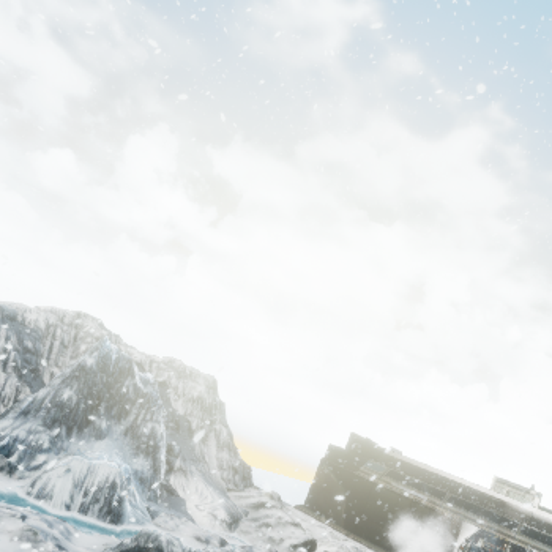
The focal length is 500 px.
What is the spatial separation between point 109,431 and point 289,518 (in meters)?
9.11

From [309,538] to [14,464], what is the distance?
37.9ft

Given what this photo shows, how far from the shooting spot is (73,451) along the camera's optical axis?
19.4 meters

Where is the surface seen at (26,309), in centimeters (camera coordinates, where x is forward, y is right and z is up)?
(2585, -1181, -176)

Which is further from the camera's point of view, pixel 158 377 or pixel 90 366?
pixel 158 377

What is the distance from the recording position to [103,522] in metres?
16.0

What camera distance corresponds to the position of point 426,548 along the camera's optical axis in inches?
902

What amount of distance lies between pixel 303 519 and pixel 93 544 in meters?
13.2

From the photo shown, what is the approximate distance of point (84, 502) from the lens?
16258 millimetres

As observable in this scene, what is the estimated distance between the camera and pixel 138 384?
24945mm

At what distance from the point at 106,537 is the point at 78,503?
1905mm

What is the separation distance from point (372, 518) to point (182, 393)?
1190cm

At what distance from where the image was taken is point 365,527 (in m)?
24.9

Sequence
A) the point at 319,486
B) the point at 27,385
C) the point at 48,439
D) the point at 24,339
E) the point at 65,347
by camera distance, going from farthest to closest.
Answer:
1. the point at 319,486
2. the point at 65,347
3. the point at 24,339
4. the point at 27,385
5. the point at 48,439

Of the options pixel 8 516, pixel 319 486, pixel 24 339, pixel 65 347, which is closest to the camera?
pixel 8 516

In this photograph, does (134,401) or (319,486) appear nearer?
(134,401)

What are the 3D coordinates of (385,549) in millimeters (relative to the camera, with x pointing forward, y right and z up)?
(23769, 5444, -13440)

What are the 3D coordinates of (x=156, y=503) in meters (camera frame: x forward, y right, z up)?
(20.08, -4.50, -8.96)

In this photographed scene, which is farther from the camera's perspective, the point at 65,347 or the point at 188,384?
the point at 188,384

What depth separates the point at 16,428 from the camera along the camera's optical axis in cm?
1919

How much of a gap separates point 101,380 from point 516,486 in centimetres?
2244

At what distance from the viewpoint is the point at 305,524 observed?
2362 centimetres

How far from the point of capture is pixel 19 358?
22745 millimetres
